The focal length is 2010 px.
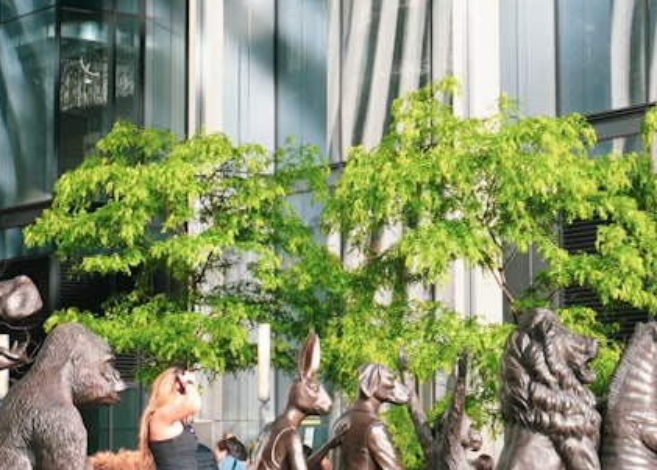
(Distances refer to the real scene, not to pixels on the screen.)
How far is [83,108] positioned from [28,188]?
6.64ft

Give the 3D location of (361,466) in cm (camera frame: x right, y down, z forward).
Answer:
(20, 141, 1230)

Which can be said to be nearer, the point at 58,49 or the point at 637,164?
the point at 637,164

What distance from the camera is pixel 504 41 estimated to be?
1189 inches

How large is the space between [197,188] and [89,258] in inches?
72.6

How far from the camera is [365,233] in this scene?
23.3 metres

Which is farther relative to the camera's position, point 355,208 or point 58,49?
point 58,49

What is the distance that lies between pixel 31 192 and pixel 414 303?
18152mm

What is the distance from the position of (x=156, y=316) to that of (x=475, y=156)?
660 cm

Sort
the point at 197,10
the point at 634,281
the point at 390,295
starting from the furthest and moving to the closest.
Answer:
the point at 197,10
the point at 390,295
the point at 634,281

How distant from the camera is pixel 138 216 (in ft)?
89.0

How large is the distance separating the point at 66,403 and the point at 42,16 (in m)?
29.6

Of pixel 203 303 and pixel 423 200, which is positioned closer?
pixel 423 200

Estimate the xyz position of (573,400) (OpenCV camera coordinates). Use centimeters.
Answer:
(152, 103, 1256)

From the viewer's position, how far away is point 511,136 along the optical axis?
22.4 meters

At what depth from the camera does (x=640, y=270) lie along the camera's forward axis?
21.3 m

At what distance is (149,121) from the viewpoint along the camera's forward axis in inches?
1556

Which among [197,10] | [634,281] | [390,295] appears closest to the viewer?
[634,281]

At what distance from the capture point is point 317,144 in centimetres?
3477

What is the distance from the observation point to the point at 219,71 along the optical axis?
35028mm

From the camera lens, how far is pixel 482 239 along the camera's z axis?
22072 millimetres

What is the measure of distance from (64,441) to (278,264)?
1570 centimetres

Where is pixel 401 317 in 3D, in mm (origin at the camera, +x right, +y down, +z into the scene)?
(850, 960, 23378)
